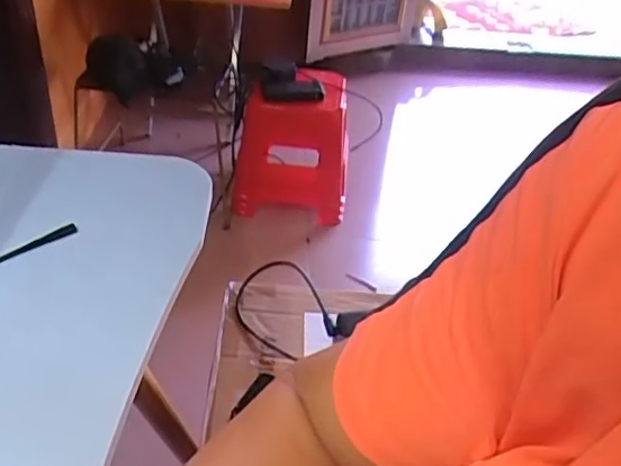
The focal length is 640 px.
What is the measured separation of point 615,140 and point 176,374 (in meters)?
1.640

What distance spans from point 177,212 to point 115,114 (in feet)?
5.723

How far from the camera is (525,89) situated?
109.00 inches

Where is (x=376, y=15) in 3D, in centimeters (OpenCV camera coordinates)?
(27.0, -89.7, 264.5)

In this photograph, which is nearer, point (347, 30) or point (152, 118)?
point (152, 118)

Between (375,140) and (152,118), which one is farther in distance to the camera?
(152,118)

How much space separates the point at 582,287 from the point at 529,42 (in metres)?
2.728

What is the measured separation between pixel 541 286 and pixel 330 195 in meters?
1.537

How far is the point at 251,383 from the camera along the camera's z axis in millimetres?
741

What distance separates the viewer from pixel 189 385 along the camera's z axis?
1736mm

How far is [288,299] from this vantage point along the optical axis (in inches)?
33.58

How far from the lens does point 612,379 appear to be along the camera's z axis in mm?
193

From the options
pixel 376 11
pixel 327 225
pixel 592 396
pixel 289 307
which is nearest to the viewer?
pixel 592 396

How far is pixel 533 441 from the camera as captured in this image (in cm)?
22.1

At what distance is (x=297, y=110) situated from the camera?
1.698m

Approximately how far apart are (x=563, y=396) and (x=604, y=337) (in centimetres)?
2.5

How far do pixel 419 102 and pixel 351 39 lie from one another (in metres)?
0.362

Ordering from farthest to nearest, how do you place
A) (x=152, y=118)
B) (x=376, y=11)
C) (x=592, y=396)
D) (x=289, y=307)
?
(x=376, y=11) > (x=152, y=118) > (x=289, y=307) > (x=592, y=396)

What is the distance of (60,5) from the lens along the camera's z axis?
2143 millimetres

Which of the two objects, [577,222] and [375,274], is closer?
[577,222]

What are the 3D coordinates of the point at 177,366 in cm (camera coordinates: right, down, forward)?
(-36.4, 36.3, 172.9)

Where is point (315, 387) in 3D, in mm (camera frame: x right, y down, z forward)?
(2, 79, 328)

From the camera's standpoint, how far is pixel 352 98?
178.4cm
